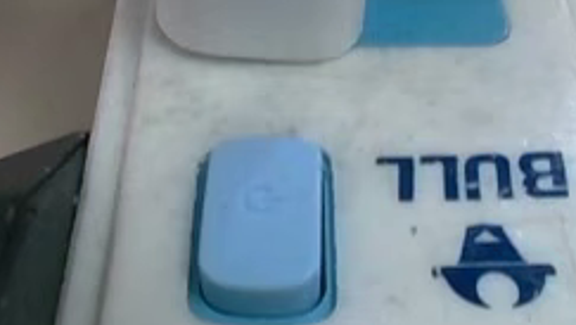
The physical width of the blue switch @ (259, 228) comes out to 1.3 centimeters.
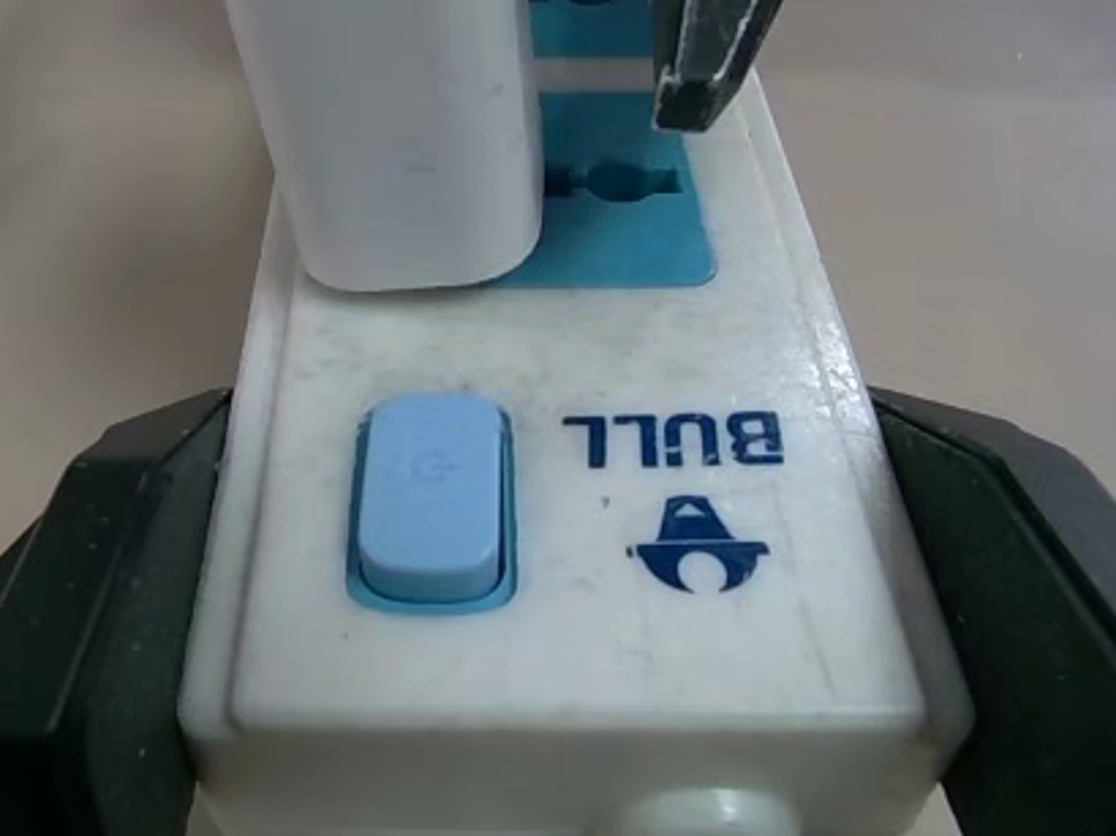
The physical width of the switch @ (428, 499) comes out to 1.3 centimeters.
